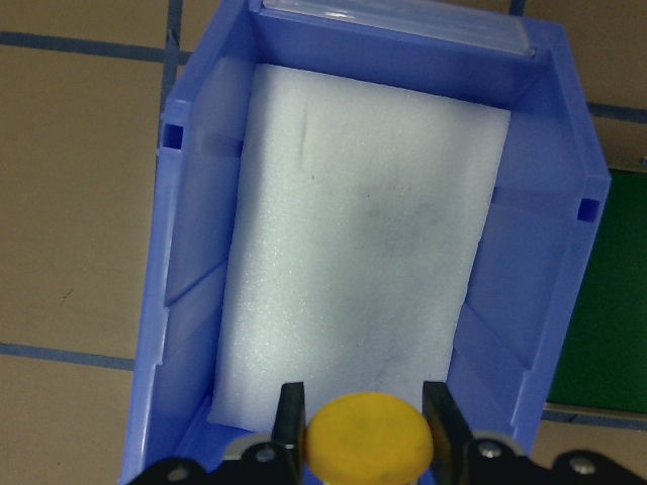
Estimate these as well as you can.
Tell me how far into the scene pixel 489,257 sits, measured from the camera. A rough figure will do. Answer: 30 cm
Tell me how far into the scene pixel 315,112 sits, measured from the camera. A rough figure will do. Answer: 31 cm
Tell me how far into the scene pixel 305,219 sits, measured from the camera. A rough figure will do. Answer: 32 cm
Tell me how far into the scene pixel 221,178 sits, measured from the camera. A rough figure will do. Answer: 28 cm
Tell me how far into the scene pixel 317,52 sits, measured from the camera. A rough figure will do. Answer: 29 cm
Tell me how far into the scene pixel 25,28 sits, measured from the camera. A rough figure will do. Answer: 34 cm
